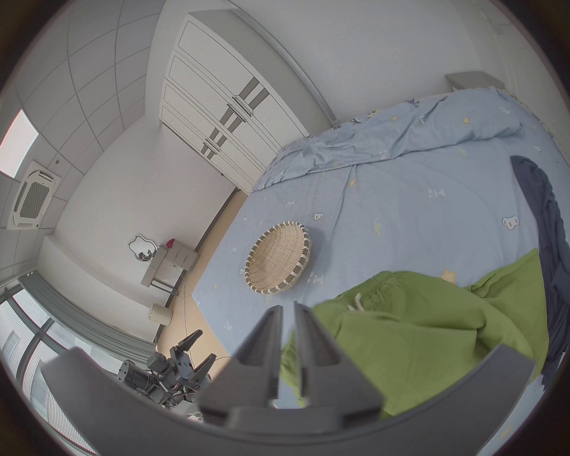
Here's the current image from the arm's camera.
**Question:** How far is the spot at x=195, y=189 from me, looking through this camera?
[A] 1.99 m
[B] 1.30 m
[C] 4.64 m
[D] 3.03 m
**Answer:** [D] 3.03 m

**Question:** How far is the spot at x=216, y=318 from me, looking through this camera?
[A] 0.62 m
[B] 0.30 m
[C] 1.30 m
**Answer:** [A] 0.62 m

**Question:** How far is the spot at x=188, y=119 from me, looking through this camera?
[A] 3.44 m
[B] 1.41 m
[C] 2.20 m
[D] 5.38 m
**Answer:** [B] 1.41 m

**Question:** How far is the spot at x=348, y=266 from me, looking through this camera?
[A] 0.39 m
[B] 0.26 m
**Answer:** [A] 0.39 m

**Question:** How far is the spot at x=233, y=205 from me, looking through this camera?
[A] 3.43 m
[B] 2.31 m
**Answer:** [A] 3.43 m

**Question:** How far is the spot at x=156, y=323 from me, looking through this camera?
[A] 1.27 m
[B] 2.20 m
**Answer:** [B] 2.20 m

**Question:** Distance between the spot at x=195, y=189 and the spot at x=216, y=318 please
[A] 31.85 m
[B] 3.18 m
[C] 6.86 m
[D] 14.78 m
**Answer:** [B] 3.18 m

